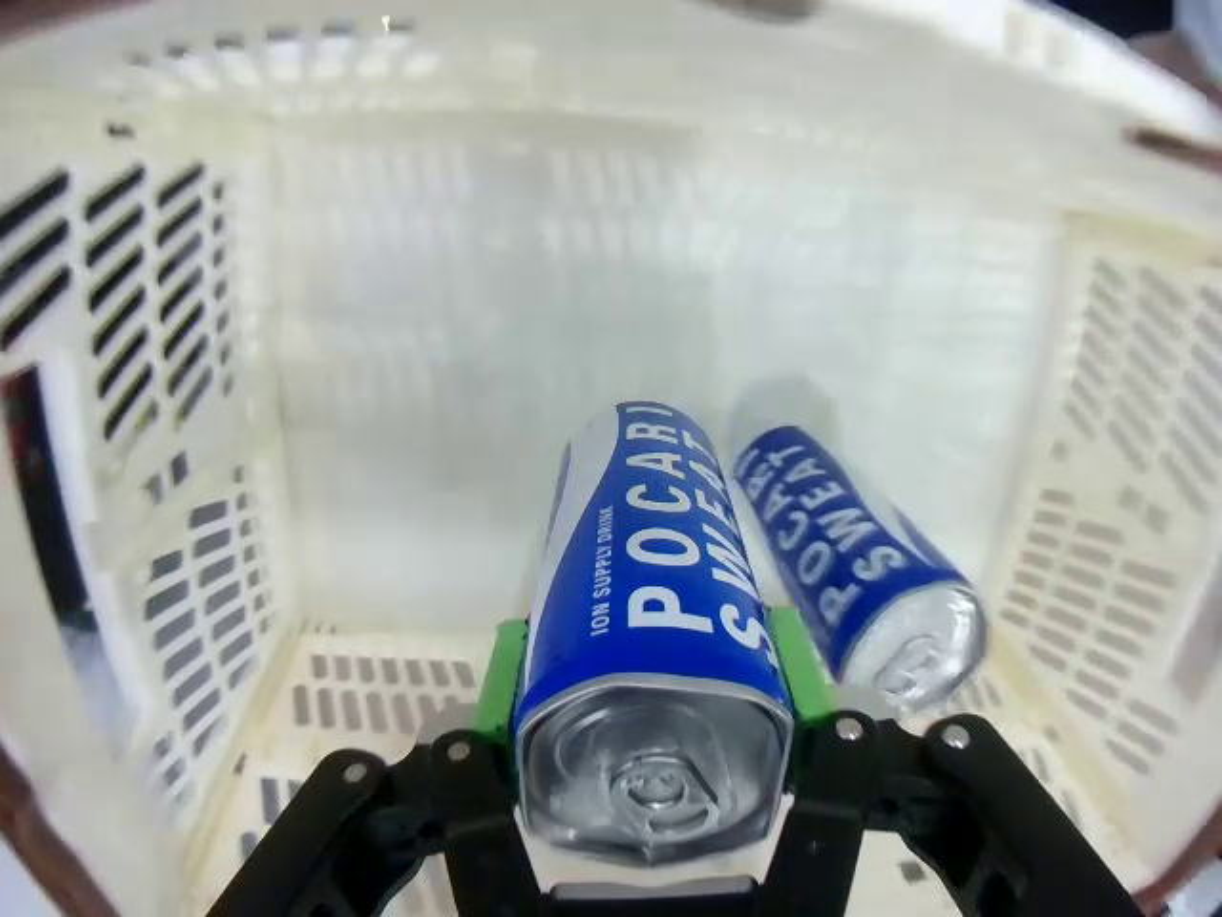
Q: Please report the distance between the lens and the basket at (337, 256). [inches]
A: 9.9in
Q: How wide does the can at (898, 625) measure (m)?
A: 0.045m
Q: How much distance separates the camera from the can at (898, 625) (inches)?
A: 7.2in
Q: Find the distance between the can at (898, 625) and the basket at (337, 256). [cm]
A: 24.0cm
